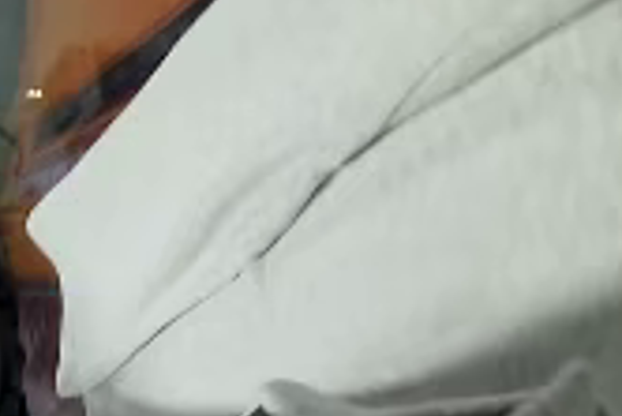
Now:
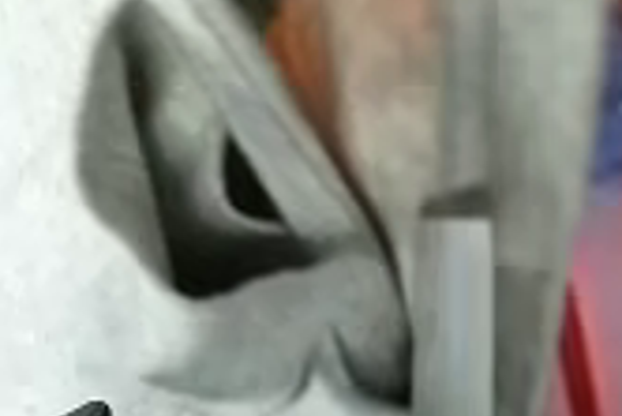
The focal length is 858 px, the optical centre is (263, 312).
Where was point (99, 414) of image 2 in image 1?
on the gripper
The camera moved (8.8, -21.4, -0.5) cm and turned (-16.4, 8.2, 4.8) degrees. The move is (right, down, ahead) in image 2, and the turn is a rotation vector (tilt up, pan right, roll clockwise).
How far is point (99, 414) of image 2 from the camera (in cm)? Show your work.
Match in image 1: it moves with the camera, so can't triangulate
Depth ≈ 15.9 cm
